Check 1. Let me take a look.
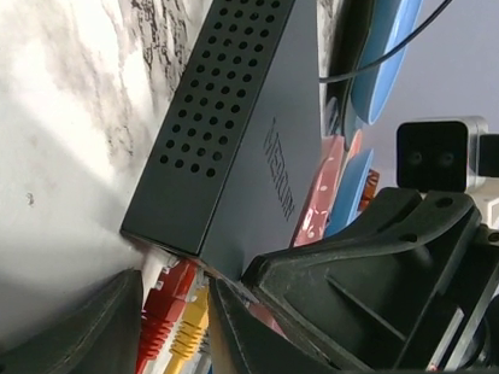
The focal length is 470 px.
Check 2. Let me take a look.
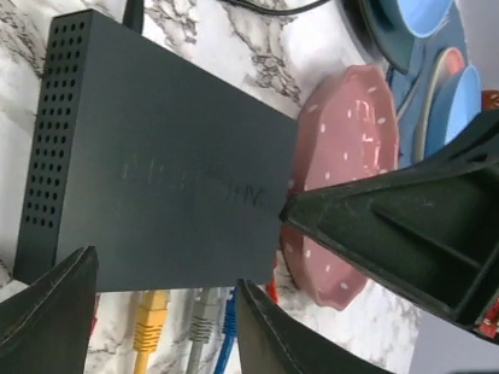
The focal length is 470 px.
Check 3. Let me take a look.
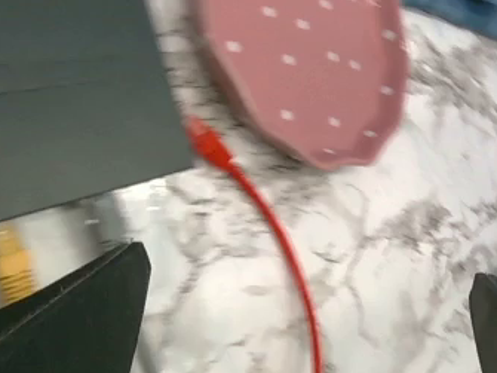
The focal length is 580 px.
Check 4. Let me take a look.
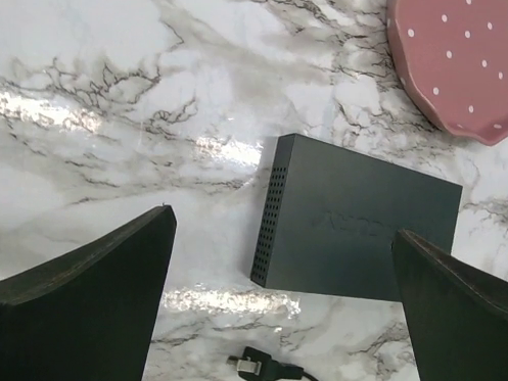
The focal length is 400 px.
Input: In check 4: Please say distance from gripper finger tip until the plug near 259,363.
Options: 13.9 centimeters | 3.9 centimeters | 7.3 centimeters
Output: 13.9 centimeters
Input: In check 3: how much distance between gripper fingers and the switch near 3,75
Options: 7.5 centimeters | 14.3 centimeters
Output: 14.3 centimeters
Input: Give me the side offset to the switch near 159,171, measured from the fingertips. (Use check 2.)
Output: Left 0.4 centimeters
